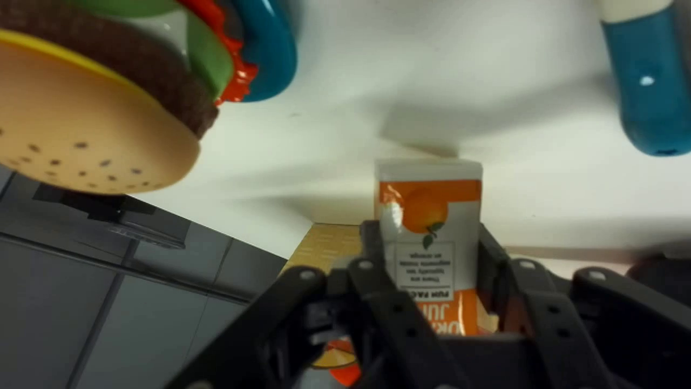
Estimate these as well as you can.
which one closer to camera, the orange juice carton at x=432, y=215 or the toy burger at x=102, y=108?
toy burger
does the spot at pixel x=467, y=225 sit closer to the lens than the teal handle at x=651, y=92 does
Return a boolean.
false
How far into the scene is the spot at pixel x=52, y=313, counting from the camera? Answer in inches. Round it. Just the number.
81
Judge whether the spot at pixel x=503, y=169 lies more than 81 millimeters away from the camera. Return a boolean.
true
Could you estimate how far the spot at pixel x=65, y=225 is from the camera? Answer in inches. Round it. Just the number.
83
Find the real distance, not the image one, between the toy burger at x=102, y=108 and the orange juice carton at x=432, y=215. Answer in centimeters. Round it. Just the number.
11
